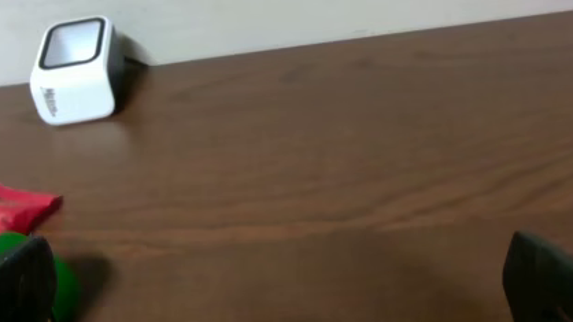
**Question:** Would it be wrong to say the white cube scanner is in the right half of the picture?
**Answer:** yes

**Question:** To open up the sideways distance to the white cube scanner, should the arm shift left or right as seen by the wrist camera?
**Answer:** right

